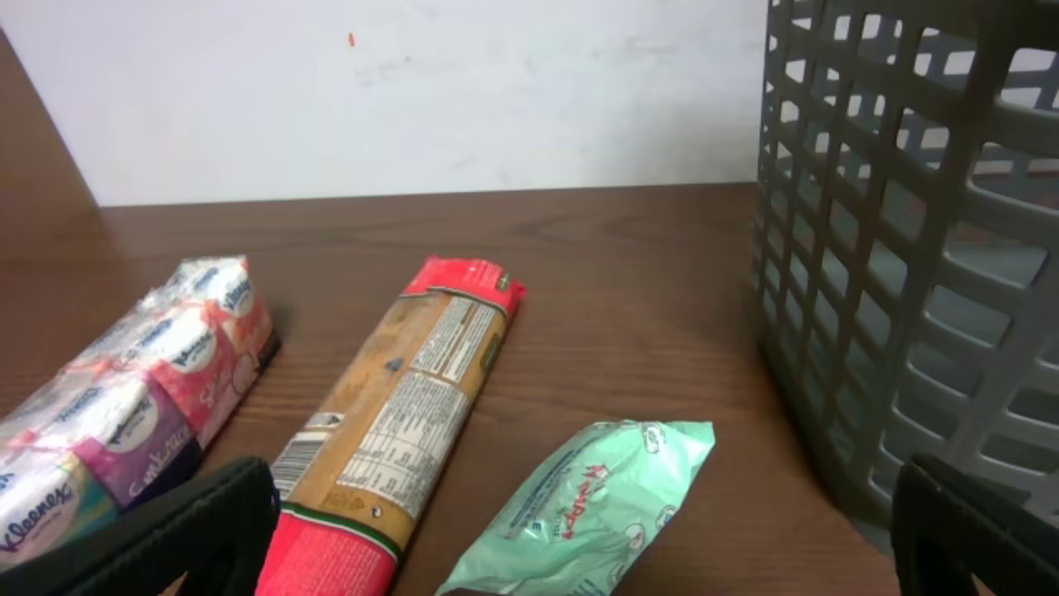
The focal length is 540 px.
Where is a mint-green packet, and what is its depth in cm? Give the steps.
Pixel: (593, 505)
Opposite edges: (533, 474), (634, 559)
Apparent span = √((634 - 533)² + (559 - 474)²) = 132 px
Physical span ≈ 5.5 cm
Distance from the camera = focal length · physical span / apparent span = 540 · 5.5 / 132 = 22.5 cm
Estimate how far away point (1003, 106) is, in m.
0.13
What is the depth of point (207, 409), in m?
0.32
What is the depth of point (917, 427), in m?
0.19
